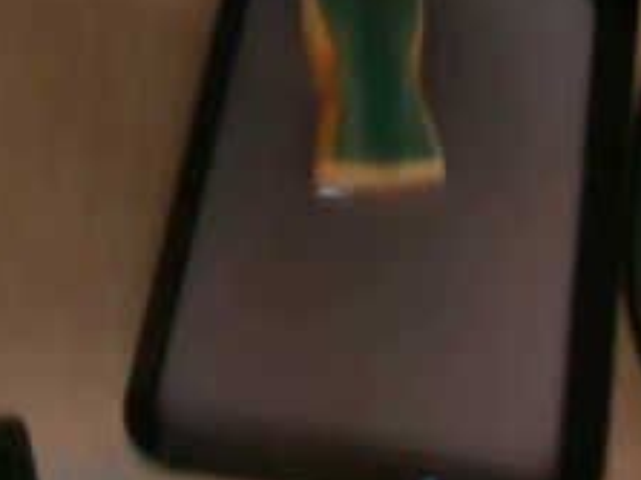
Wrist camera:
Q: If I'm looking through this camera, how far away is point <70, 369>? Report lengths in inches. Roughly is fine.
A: Around 16 inches.
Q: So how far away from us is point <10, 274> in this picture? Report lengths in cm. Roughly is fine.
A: 40 centimetres, roughly.
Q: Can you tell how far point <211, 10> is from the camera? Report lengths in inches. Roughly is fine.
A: Its depth is about 17 inches.
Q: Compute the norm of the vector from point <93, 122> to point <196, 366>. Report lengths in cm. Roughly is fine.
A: 12 centimetres or so.
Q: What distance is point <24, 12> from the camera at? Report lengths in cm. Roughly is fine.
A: Looks like 43 centimetres.
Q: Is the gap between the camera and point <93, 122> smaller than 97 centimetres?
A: yes
